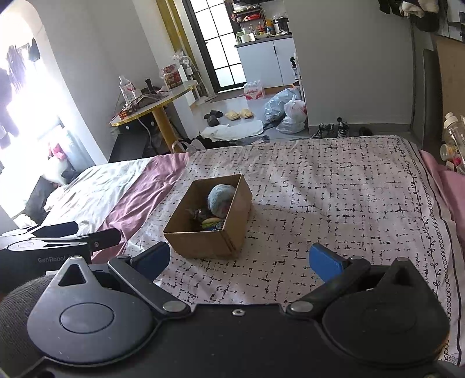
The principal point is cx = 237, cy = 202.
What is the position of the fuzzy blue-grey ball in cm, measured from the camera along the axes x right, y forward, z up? (-4.2, 54.1, -0.8)
